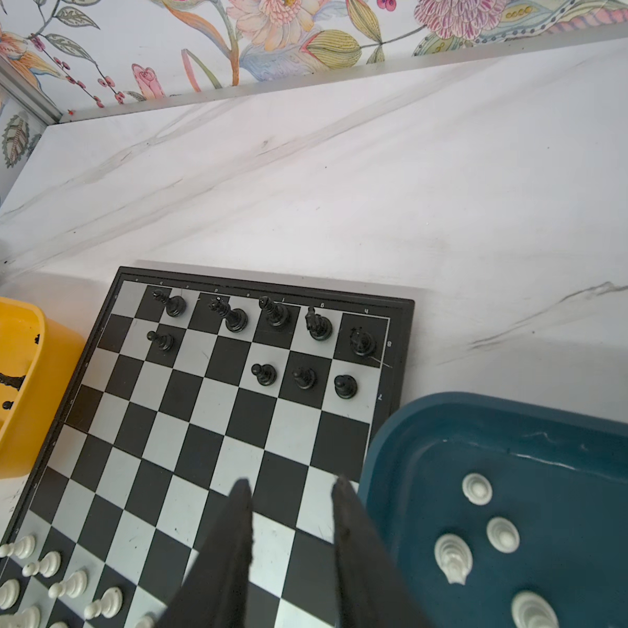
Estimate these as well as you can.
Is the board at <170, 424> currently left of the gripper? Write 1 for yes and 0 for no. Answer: 1
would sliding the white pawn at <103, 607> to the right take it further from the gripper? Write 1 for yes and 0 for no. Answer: 0
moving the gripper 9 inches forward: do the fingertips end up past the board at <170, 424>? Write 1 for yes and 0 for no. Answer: 1
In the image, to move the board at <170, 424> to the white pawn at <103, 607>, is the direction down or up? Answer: Down.
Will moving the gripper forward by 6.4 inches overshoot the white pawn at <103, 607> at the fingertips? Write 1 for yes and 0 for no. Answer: 1
